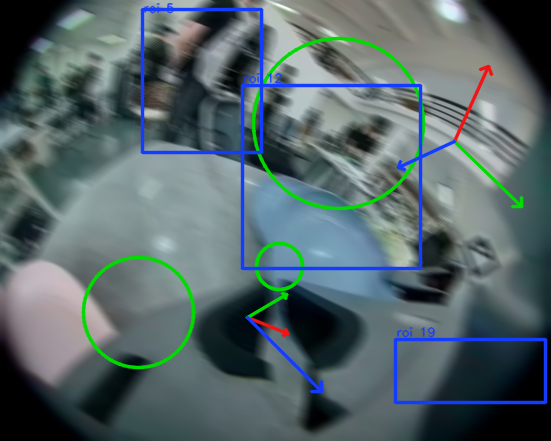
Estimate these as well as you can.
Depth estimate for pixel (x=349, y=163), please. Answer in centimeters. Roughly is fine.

Around 118 cm.

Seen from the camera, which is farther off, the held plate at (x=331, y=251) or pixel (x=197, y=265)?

The held plate at (x=331, y=251) lies farther out.

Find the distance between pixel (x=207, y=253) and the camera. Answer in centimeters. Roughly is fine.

It's 16 cm away.

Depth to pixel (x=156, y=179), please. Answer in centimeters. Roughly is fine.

Pixel (x=156, y=179) sits about 18 cm away.

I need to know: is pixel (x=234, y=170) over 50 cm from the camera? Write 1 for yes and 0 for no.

0

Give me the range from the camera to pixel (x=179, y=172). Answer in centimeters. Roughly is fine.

Roughly 21 cm from the viewpoint.

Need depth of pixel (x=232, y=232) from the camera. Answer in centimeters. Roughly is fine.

Pixel (x=232, y=232) sits about 20 cm away.

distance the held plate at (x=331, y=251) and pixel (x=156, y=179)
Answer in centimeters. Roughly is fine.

roughly 32 cm

